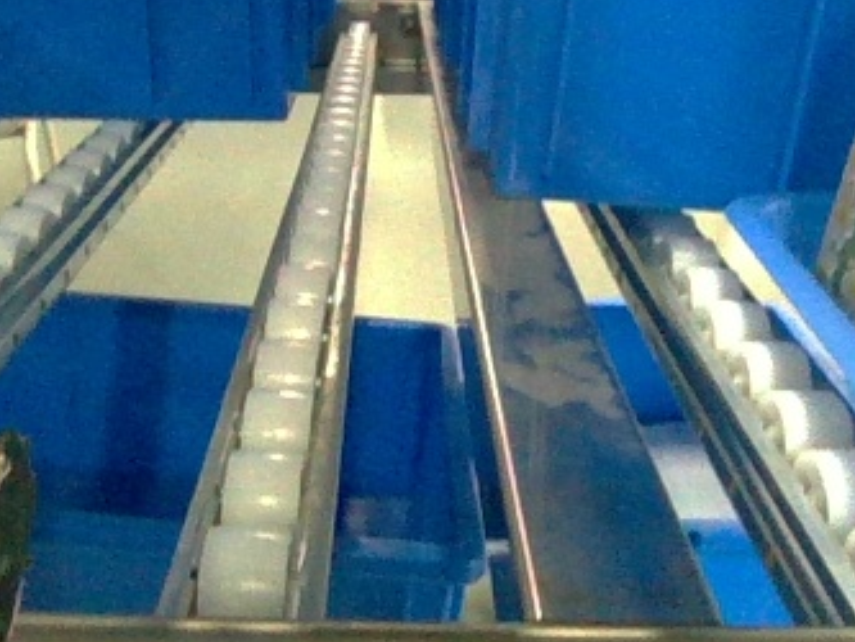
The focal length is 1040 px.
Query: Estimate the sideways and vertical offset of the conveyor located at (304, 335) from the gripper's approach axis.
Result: left: 0.033 meters / down: 0.169 meters
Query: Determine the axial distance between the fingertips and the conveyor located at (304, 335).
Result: ~0.248 meters
